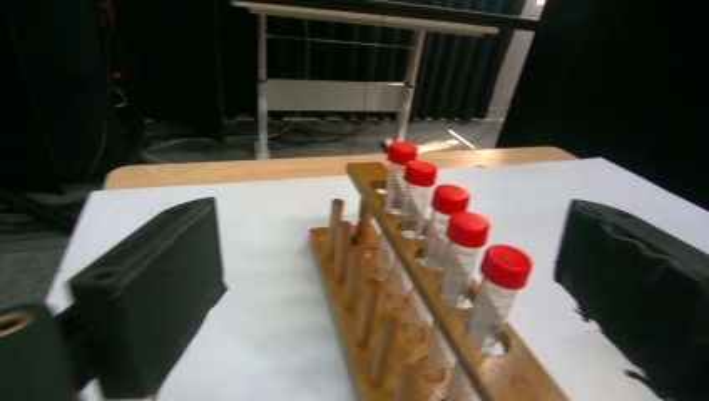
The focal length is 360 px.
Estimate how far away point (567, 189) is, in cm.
53.8
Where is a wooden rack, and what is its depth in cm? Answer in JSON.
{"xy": [385, 328], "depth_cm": 20.7}
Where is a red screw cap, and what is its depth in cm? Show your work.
Pixel: (452, 196)
Edge pixels: (434, 194), (467, 205)
Apparent size = sqrt((467 - 434)^2 + (205 - 194)^2) = 35 px
Physical size: about 2.0 cm
Depth = focal length * physical size / apparent size = 360 * 2.0 / 35 = 20.6 cm
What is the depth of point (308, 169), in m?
0.53
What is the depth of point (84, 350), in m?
0.06
